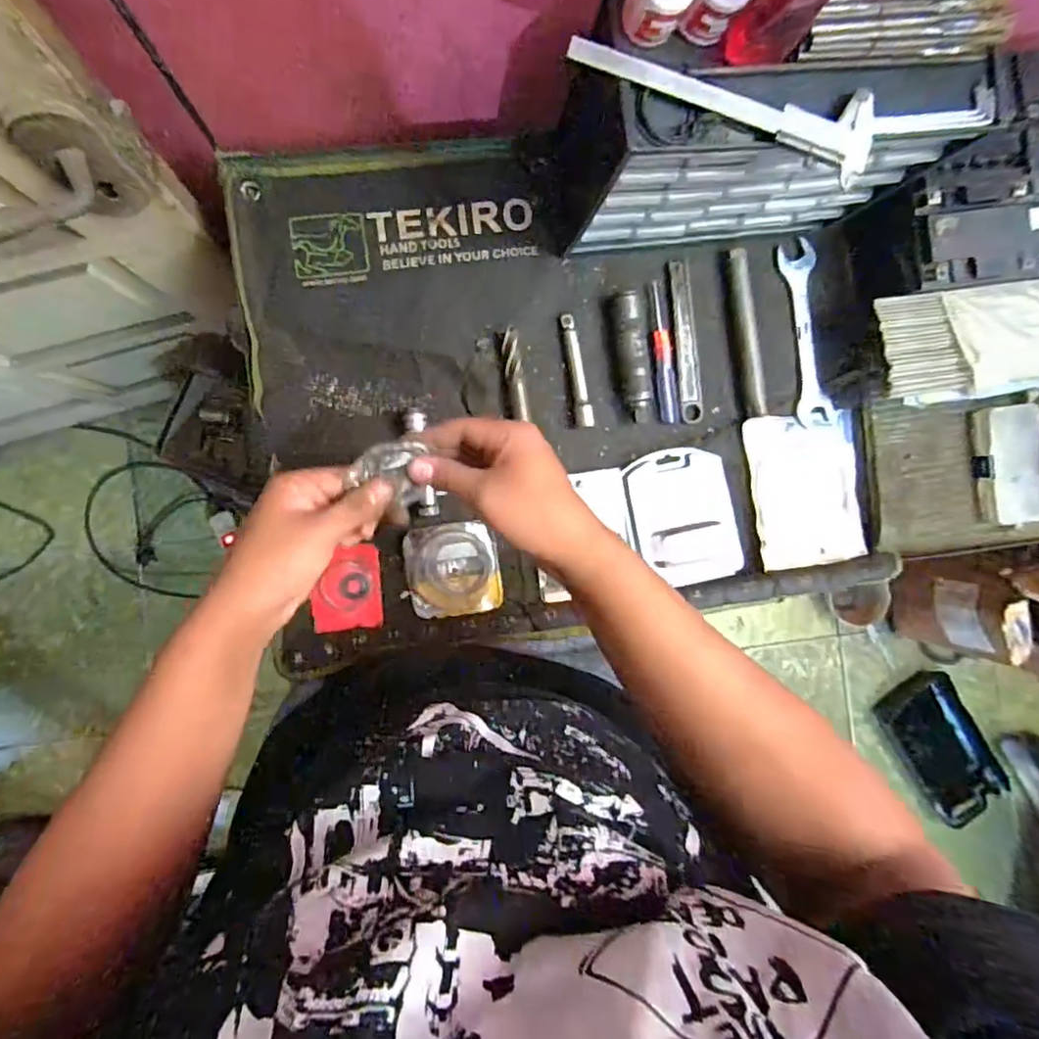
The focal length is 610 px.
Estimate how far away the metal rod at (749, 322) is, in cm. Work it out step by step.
Opposite edges: (735, 247), (756, 417)
Physical size parallel to the image plane: about 18.3 cm
Apparent size = sqrt((756 - 735)^2 + (417 - 247)^2) = 171 px
Distance from the camera = focal length * physical size / apparent size = 610 * 18.3 / 171 = 65.3 cm
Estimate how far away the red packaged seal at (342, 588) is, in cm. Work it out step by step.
Opposite edges: (346, 546), (346, 631)
Physical size parallel to the image plane: about 8.5 cm
Apparent size = 631 - 546 = 85 px
Distance from the camera = focal length * physical size / apparent size = 610 * 8.5 / 85 = 61.0 cm
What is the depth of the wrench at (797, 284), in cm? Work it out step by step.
Opposite edges: (794, 238), (814, 422)
Physical size parallel to the image plane: about 20.2 cm
Apparent size = sqrt((814 - 794)^2 + (422 - 238)^2) = 185 px
Distance from the camera = focal length * physical size / apparent size = 610 * 20.2 / 185 = 66.6 cm
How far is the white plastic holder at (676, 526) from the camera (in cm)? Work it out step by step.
Opposite edges: (666, 448), (697, 584)
Physical size parallel to the image plane: about 14.7 cm
Apparent size = sqrt((697 - 666)^2 + (584 - 448)^2) = 139 px
Distance from the camera = focal length * physical size / apparent size = 610 * 14.7 / 139 = 64.5 cm
